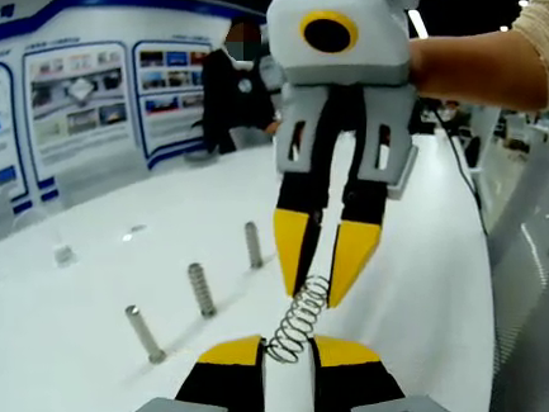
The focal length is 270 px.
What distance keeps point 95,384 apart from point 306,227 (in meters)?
0.228

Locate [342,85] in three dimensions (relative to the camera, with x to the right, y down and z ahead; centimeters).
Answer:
(4.0, -7.2, 14.5)

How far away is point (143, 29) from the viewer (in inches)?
73.26

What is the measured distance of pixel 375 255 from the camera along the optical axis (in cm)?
31.5

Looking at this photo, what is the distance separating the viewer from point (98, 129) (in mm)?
1767

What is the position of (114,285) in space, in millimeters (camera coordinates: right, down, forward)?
(-220, 108, 311)

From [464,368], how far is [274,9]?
0.262 meters

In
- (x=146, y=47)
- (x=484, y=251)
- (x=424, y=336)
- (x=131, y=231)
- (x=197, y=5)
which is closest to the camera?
(x=424, y=336)

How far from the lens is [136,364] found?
0.187m

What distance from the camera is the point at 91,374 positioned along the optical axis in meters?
0.168

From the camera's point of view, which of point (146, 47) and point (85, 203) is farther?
point (146, 47)

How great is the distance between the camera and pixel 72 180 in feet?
2.832

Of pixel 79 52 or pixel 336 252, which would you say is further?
pixel 79 52

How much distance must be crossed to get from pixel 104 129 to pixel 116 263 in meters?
1.962

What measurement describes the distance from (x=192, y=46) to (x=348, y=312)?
9.423 feet

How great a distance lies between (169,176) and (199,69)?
1962mm

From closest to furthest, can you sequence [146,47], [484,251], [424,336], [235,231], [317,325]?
[424,336] < [317,325] < [484,251] < [235,231] < [146,47]

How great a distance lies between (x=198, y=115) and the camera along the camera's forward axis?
100.66 inches

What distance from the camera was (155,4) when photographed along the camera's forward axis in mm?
1854

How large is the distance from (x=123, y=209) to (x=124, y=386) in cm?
60.6

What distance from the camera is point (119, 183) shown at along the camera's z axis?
3.370 ft

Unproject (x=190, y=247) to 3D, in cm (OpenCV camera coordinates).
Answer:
(-13.1, 6.5, 40.3)

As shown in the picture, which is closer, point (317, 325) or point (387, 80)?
point (387, 80)
